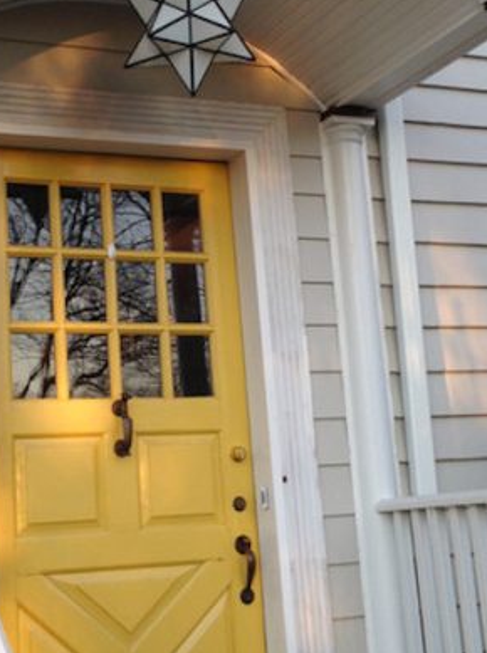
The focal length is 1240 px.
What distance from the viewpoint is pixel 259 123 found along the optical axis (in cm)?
404

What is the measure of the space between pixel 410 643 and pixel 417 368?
0.88 meters

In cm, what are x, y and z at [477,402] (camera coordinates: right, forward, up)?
(79, 426, -25)

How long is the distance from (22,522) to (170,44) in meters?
1.42

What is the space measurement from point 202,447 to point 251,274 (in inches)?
22.4

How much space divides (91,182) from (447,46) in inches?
46.5

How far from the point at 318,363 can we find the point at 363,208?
0.54 meters

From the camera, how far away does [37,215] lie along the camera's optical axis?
3.82m

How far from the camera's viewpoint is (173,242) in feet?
13.2

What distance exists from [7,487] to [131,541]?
41cm

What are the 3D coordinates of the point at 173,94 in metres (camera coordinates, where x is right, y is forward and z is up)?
(-0.22, 3.93, 0.74)

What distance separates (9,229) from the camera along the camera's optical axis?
3.76 metres

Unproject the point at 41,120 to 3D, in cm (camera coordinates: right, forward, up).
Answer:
(-61, 372, 62)

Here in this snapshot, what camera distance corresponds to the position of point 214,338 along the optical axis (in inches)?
158

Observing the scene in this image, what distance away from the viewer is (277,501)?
384 cm

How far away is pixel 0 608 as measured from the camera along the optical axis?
3.49m

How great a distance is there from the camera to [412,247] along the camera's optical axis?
13.9 ft

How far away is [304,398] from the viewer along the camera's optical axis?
3.96 metres
